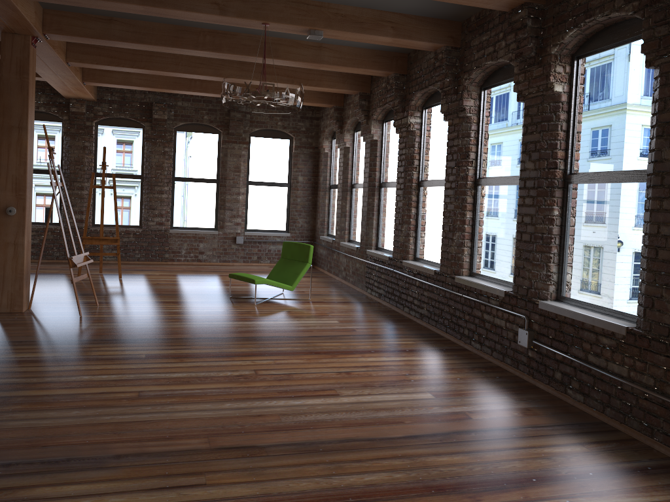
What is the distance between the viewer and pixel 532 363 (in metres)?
4.82

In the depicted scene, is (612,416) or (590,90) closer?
(612,416)

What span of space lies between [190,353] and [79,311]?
2021mm

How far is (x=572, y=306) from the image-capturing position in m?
4.57

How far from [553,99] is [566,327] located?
1838mm

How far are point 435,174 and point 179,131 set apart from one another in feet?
21.0

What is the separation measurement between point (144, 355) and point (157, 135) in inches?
282

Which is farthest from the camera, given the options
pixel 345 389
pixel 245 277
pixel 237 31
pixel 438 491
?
pixel 245 277

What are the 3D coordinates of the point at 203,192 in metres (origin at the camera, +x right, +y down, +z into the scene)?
(-2.68, -0.65, 11.84)

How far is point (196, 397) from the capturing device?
4083 mm

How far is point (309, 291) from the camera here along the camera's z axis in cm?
901

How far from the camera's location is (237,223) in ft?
39.1

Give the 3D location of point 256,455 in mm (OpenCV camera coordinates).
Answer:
(-437, 1281, 3210)

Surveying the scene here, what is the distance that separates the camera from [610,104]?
170 inches

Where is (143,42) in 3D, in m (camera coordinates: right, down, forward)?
(-2.21, -2.10, 6.69)

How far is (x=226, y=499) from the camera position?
2.73 m

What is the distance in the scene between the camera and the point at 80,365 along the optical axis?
4.69m

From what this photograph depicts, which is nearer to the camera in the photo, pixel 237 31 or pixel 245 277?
pixel 237 31

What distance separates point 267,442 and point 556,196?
2996mm

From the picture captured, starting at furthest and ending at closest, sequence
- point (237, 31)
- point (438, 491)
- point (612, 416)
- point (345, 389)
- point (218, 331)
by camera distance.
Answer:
point (237, 31), point (218, 331), point (345, 389), point (612, 416), point (438, 491)

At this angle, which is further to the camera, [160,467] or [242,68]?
[242,68]

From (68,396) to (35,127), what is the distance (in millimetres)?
8527

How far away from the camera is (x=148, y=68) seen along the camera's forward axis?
810 centimetres
